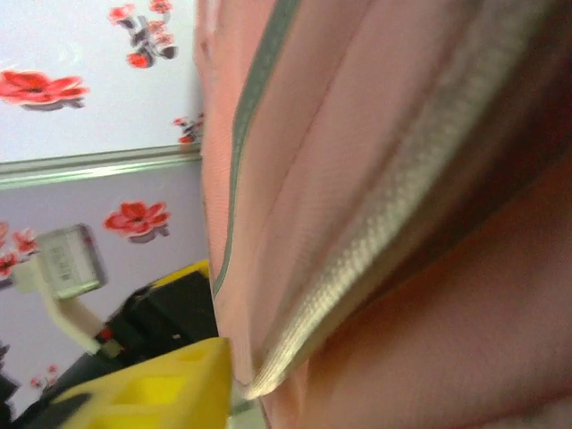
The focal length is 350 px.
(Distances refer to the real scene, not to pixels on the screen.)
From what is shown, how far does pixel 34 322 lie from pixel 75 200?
21.8cm

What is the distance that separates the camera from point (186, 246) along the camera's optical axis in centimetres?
68.4

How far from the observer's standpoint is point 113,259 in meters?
0.63

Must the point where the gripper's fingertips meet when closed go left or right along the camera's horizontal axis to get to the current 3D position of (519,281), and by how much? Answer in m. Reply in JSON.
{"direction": "right", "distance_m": 0.037}

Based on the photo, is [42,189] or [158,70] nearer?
[158,70]

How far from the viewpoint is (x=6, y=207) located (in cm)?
60.1

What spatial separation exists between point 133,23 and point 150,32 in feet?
0.07

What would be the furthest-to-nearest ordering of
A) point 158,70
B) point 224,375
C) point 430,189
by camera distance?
1. point 158,70
2. point 224,375
3. point 430,189

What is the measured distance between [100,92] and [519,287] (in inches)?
22.55

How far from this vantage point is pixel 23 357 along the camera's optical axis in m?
0.55

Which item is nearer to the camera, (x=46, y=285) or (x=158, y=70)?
(x=46, y=285)

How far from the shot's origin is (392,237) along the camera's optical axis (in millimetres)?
62

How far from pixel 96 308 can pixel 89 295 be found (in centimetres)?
2.6

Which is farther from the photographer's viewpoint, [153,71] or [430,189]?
[153,71]

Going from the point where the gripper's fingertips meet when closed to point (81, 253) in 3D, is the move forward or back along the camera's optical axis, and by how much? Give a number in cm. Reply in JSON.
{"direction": "forward", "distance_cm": 12.1}

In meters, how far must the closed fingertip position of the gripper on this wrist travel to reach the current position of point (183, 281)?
0.14

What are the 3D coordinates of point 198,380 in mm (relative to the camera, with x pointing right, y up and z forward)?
(-18, -32, 68)

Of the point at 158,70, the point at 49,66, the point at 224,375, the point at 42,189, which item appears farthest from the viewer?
the point at 42,189

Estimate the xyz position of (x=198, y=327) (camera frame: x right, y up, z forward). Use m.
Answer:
(-0.055, -0.069, 0.212)

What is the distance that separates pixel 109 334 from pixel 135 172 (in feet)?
1.82

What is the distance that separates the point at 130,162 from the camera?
0.68 meters

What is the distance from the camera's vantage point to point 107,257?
0.63 meters

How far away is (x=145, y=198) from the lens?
2.246ft

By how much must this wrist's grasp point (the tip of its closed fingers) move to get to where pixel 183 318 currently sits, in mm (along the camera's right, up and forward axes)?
(-65, -26, 118)

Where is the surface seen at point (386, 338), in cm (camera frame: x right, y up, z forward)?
(2.1, -2.6, 7.3)

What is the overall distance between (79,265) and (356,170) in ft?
0.68

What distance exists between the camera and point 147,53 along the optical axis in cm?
45.4
